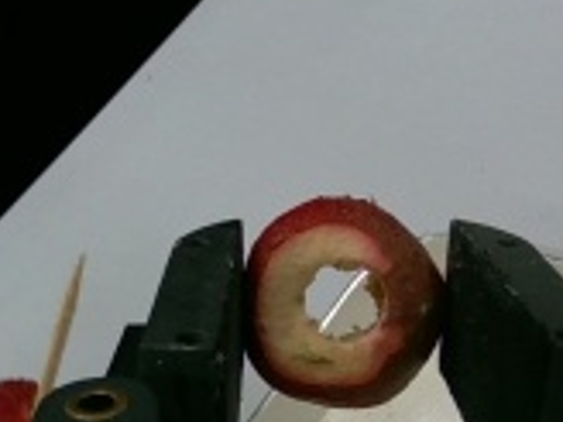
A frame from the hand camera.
> From the camera's point of view, is point (x=468, y=97) or point (x=355, y=80) farther away?
point (x=355, y=80)
> From the camera's point of view, is point (x=324, y=5) or point (x=272, y=337) farther away?
point (x=324, y=5)
> From the camera's point of view, is point (x=303, y=355) or point (x=413, y=111) farther away?
point (x=413, y=111)
> Tell me the distance from the camera to point (x=348, y=358). Measure in inches.
3.2 inches
> How far do you reckon point (x=355, y=80) is from point (x=303, y=355) in inches?
11.5 inches
